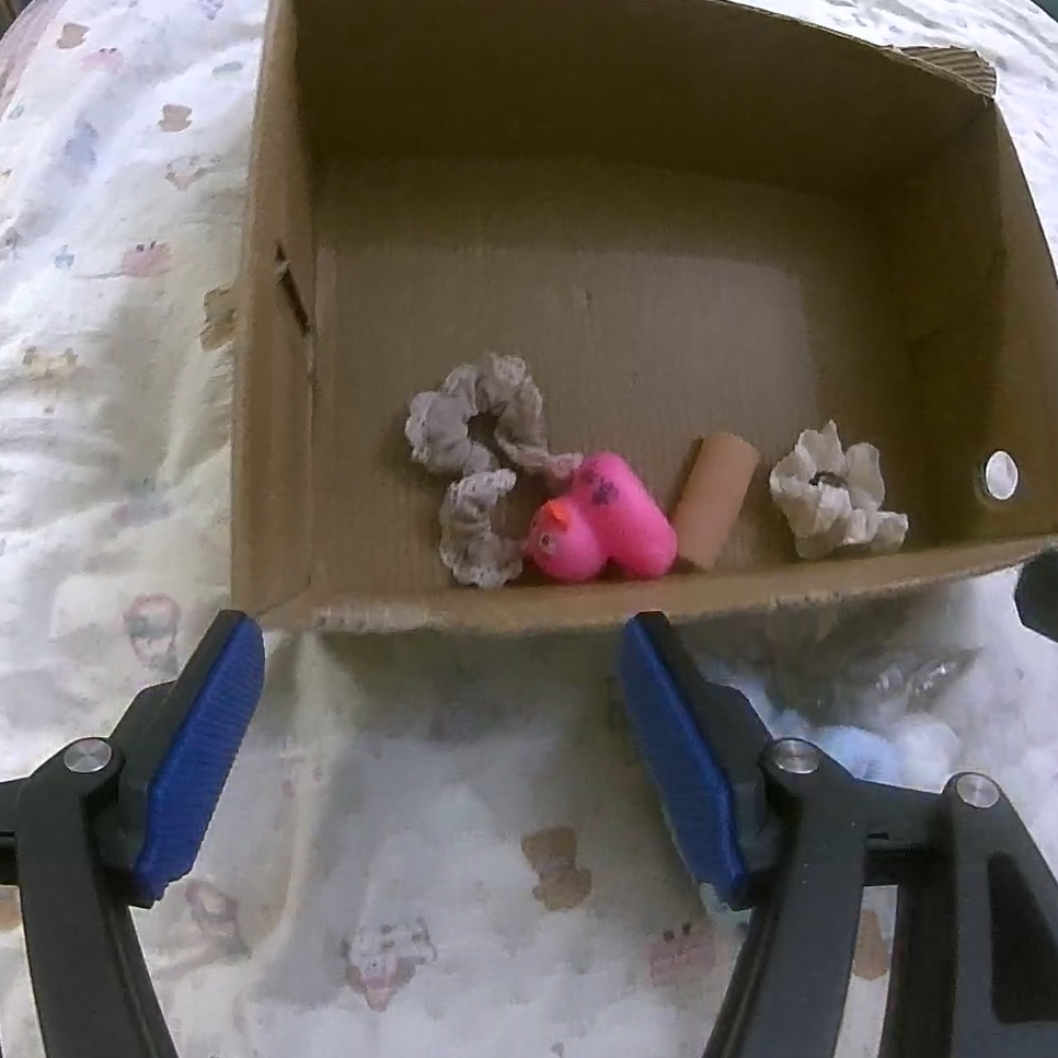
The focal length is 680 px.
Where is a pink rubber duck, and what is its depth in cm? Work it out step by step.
Pixel: (604, 520)
Endpoints: (561, 580), (647, 493)
Apparent size = sqrt((647 - 561)**2 + (580 - 493)**2) = 122 px
Physical size ~ 3.9 cm
Distance = focal length * physical size / apparent size = 680 * 3.9 / 122 = 21.7 cm
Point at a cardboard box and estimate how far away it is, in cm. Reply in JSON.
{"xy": [713, 214], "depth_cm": 26.9}
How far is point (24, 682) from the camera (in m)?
0.187
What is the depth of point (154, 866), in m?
0.063
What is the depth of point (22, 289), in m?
0.253
